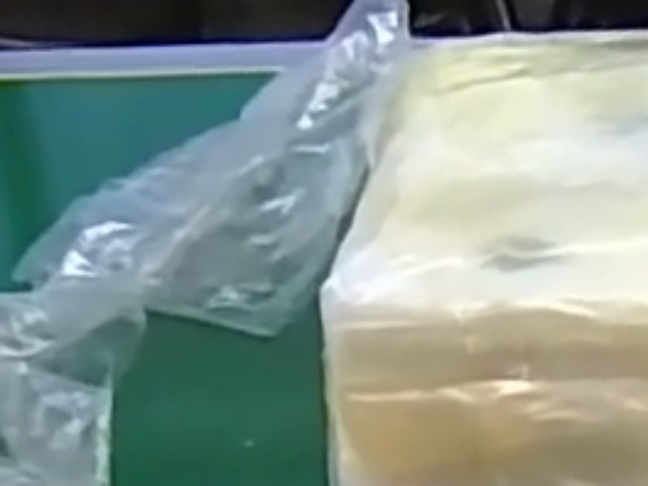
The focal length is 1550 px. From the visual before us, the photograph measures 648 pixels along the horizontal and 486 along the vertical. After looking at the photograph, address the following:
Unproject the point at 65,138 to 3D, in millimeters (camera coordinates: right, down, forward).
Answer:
(-389, -156, 2354)

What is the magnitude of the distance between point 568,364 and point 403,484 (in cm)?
8.4

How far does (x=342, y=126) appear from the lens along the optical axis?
662mm

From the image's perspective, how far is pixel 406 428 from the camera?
55.9 centimetres

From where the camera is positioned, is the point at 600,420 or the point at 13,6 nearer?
the point at 600,420

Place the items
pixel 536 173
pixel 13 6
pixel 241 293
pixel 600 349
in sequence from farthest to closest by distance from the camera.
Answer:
1. pixel 13 6
2. pixel 241 293
3. pixel 536 173
4. pixel 600 349

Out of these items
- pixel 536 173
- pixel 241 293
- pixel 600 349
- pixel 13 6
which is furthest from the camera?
pixel 13 6

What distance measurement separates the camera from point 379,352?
553mm

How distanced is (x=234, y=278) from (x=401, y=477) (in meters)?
0.198

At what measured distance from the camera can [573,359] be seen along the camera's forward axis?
0.528m

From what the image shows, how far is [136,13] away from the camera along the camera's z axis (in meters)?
1.761

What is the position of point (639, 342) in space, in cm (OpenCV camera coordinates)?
(10.6, 3.3, 51.3)

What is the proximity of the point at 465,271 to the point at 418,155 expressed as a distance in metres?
0.080

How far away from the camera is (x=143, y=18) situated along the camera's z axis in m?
1.758

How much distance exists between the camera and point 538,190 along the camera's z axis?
22.37 inches

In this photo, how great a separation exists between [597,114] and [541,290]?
99 mm

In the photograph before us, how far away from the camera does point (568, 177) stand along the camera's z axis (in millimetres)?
568

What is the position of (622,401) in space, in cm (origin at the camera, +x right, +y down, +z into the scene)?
(10.7, 5.7, 54.9)

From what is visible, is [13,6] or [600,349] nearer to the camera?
[600,349]

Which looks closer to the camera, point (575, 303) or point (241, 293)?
point (575, 303)

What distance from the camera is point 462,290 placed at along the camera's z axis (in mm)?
545

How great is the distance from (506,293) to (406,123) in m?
0.129

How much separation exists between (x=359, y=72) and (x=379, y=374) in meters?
0.184
